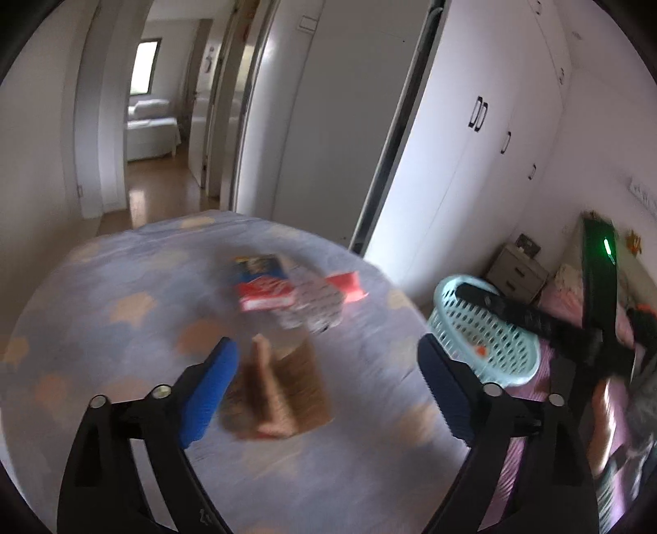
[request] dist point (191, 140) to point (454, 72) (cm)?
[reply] As the crow flies, point (191, 140) to point (454, 72) is 282.9 cm.
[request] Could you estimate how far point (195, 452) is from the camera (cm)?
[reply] The camera is separated from point (195, 452) by 13.9 cm.
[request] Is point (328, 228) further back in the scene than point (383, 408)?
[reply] Yes
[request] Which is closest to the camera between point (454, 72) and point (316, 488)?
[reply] Measured from the camera, the closer of point (454, 72) and point (316, 488) is point (316, 488).
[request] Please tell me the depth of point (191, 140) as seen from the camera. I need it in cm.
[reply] As far as I can tell, point (191, 140) is 229.7 cm from the camera.
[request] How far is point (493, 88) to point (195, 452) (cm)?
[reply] The 3D distance between point (493, 88) and point (195, 452) comes to 112.0 cm.
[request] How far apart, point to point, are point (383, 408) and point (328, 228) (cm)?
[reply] The distance separating point (383, 408) and point (328, 228) is roughly 66.6 cm.
